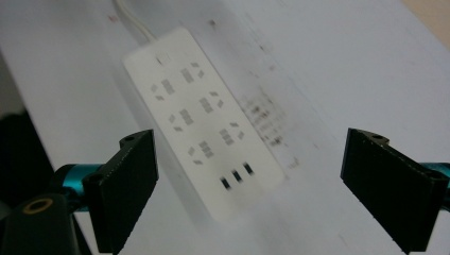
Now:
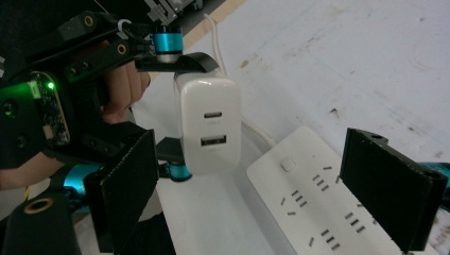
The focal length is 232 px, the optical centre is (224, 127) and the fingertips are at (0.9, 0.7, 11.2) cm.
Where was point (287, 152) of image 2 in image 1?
[163, 48]
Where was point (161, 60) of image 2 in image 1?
out of view
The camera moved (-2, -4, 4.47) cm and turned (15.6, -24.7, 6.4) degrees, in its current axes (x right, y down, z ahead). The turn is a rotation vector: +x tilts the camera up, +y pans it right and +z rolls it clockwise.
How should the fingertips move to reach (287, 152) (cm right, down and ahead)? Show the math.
Same point in image 1: (163, 48)
Lens distortion: small
With the camera's turn undone = (163, 48) rotated by (-15.6, 24.7, -6.4) degrees = (261, 117)
Shift in y = 117 − 152 = -35 px
Pixels from centre = 117 − 127 = -10 px
Depth = (focal length × move down − pixels from centre × move ahead) / shift = (232 × (-4) − (-10) × 4.47) / (-35) = (-928 − (-44.7)) / (-35) = -883.3 / (-35) = 25.2 cm
Right of the camera = (x − centre x) × depth / focal length = (287 − 224) × 25.2 / 232 = 6.8 cm
Down from the camera = (y − centre y) × depth / focal length = (152 − 127) × 25.2 / 232 = 2.7 cm
From the fingertips = (right, down, depth) − fingertips = (6.8, 2.7, 25.2) − (0.9, 0.7, 11.2) = (5.9, 2.0, 14.0) cm
Is that point where the fingertips would close? no
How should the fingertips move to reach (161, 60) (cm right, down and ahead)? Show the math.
Same point in image 1: out of view, so can't triangulate
Depth by eye ≈ 12.0 cm
Right of the camera = (x − centre x) × depth / focal length = (161 − 224) × 12.0 / 232 = -3.3 cm
Down from the camera = (y − centre y) × depth / focal length = (60 − 127) × 12.0 / 232 = -3.5 cm
From the fingertips = (right, down, depth) − fingertips = (-3.3, -3.5, 12.0) − (0.9, 0.7, 11.2) = (-4.2, -4.2, 0.8) cm
Is that point where the fingertips would close? no
